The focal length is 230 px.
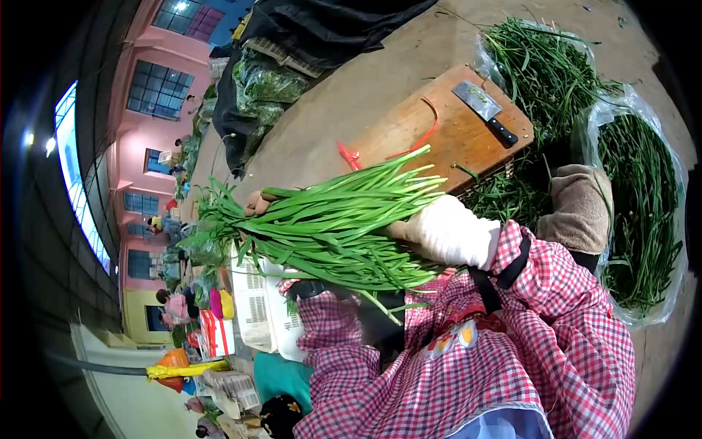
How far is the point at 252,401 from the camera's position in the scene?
1.51 metres

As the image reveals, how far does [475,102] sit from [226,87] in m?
2.05

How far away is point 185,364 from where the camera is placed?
1.53m

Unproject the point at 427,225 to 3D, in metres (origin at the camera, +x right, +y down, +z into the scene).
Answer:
(0.078, 0.004, 0.259)

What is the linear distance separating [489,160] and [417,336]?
1.525ft

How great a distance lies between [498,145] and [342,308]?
534 millimetres

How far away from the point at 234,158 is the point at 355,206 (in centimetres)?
219.7

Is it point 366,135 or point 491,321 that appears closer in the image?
point 491,321

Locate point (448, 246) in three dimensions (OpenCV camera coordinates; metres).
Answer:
(0.102, 0.029, 0.250)

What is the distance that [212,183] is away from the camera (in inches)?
13.54

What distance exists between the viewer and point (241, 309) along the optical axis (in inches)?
45.54

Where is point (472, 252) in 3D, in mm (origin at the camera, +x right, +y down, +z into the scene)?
(129, 36, 239)

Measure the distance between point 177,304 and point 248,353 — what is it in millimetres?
1095

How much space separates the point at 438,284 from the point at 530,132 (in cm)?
47.5

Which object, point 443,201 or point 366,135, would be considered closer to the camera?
point 443,201

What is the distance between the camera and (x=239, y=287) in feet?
3.84

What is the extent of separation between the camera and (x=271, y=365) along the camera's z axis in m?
0.85

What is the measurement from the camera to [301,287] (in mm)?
330

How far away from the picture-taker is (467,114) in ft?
1.78

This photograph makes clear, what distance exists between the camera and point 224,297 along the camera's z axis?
1923mm

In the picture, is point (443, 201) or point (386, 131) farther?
point (386, 131)
